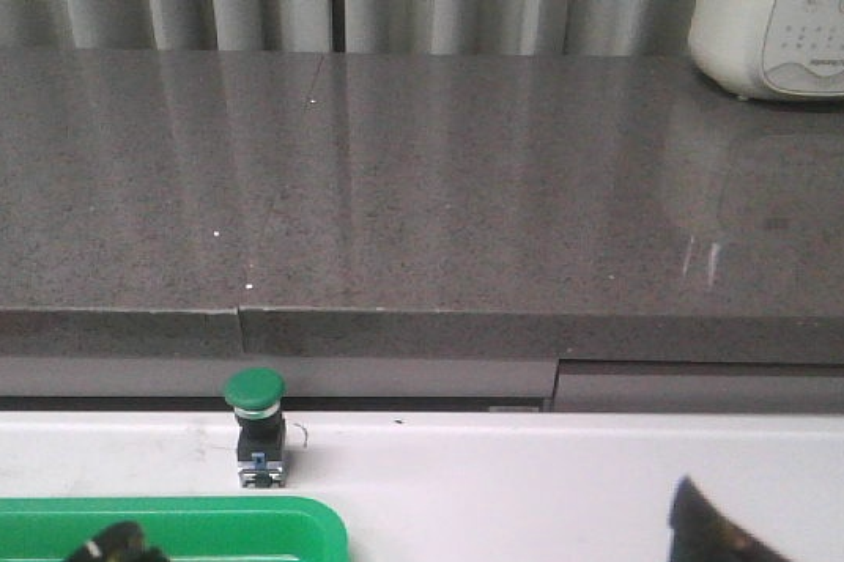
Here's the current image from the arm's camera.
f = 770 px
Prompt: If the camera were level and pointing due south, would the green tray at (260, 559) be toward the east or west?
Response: east

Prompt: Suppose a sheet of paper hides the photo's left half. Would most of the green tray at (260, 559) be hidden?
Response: yes

